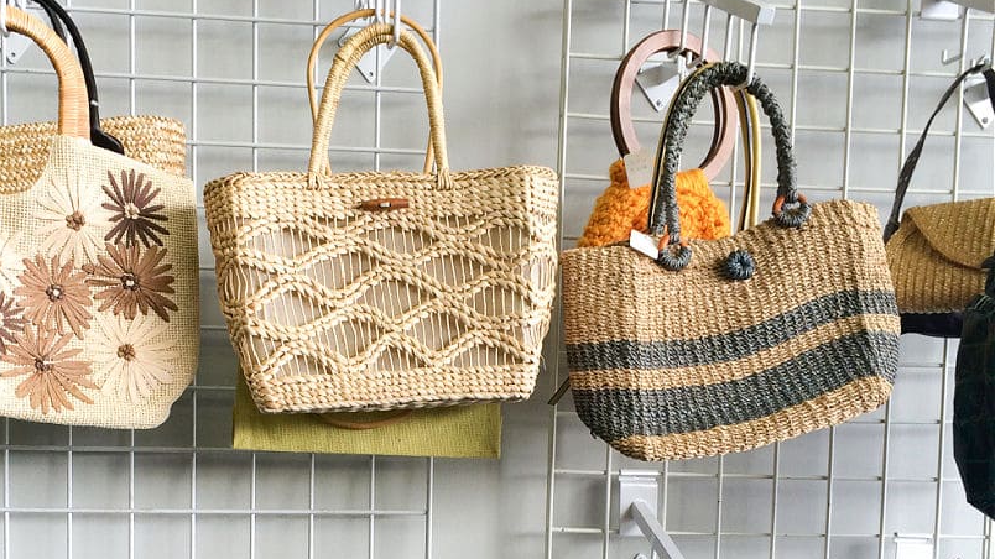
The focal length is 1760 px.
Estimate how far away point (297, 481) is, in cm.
208.8
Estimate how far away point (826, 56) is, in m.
2.11
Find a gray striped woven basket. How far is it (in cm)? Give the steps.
Location: (732, 315)
Edges: (576, 397), (880, 238)
Span in the image = sqrt((880 - 576)^2 + (397 - 238)^2) = 343 px
Real span: about 36.3 cm
Depth = focal length * real span / span in the image = 1760 * 36.3 / 343 = 186.3 cm
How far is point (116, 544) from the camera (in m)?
2.06
